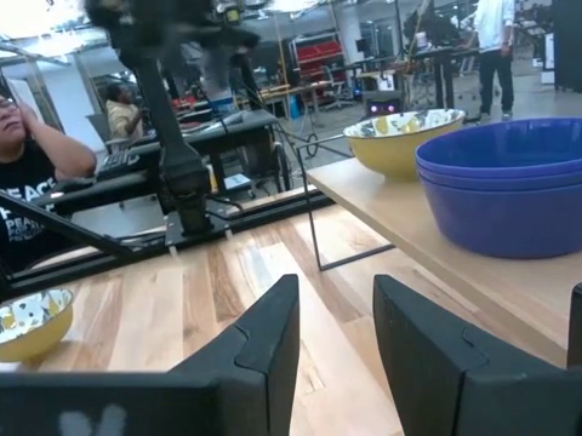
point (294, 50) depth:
403.0 centimetres
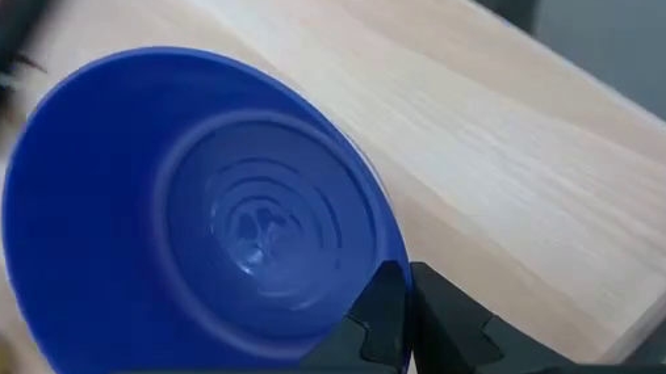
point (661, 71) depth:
94.6 centimetres
